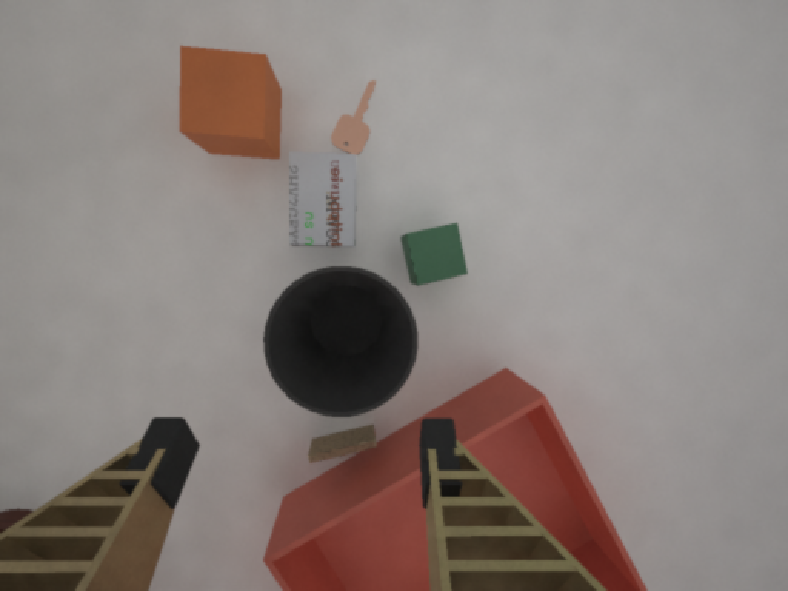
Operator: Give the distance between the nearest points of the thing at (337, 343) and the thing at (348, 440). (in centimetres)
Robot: 6
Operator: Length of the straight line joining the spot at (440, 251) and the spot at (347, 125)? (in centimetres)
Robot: 13
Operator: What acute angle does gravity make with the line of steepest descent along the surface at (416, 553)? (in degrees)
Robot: 90
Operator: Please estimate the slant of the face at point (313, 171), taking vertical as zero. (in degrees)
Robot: 90
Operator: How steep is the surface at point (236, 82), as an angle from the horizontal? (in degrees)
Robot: 0
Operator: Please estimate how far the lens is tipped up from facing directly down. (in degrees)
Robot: 7
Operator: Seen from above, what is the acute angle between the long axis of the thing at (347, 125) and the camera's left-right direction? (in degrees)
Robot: 65
